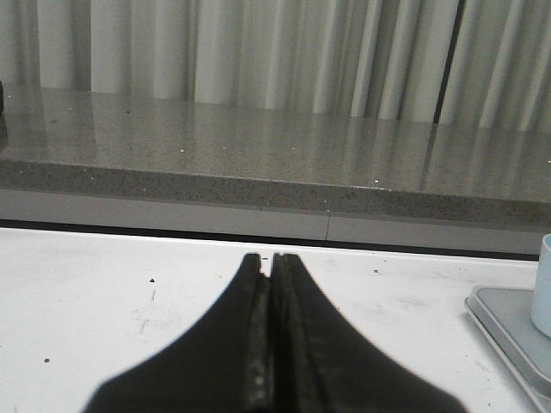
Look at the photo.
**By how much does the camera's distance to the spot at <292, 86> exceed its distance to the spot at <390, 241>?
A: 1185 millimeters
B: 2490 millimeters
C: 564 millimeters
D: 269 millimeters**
C: 564 millimeters

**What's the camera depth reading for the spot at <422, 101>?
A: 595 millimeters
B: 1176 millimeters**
B: 1176 millimeters

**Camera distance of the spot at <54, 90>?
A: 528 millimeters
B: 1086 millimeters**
B: 1086 millimeters

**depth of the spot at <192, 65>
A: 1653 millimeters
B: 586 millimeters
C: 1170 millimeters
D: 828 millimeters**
C: 1170 millimeters

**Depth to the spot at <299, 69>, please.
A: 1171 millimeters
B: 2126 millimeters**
A: 1171 millimeters

